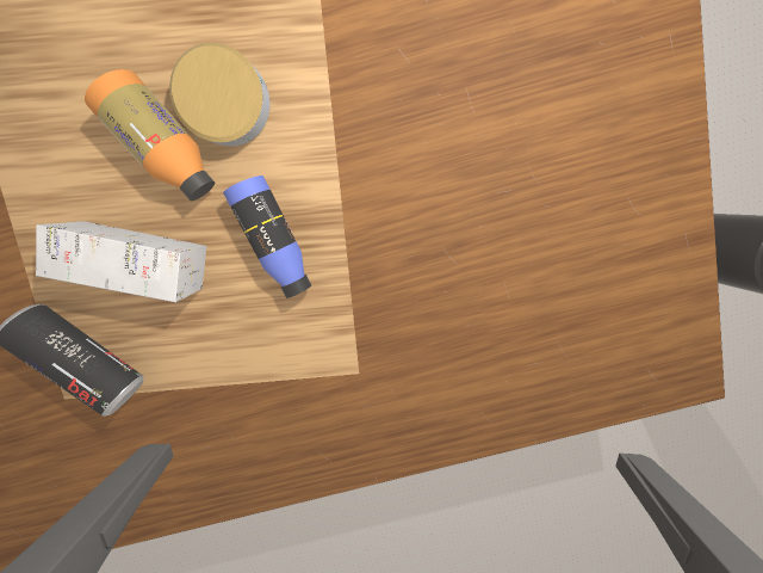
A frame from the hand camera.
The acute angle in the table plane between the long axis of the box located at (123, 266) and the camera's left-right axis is 12 degrees.
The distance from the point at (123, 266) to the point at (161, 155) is 110 mm.
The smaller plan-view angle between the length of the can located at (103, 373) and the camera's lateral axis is 42 degrees.
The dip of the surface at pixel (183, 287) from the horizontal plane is 89 degrees.
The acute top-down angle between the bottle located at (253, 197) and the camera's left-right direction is 66 degrees.
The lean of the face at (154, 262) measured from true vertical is 90 degrees.
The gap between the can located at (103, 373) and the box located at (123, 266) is 52 mm.
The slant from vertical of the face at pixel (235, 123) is 90 degrees.
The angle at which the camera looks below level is 77 degrees.
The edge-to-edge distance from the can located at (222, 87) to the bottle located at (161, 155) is 5 mm.
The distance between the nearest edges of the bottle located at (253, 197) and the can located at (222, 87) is 38 mm.
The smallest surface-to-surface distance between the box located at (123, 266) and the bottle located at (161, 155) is 47 mm.
